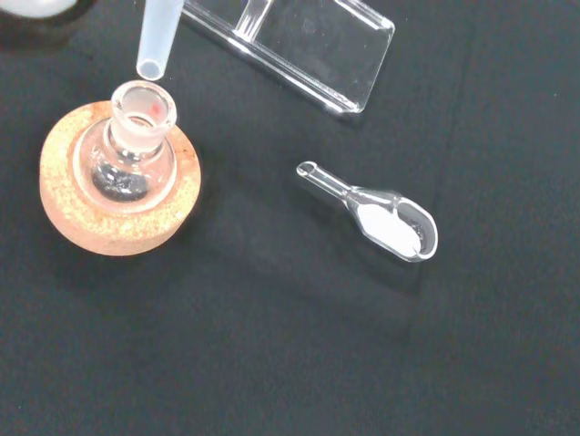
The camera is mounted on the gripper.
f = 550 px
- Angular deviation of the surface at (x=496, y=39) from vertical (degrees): 90
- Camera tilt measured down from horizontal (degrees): 59
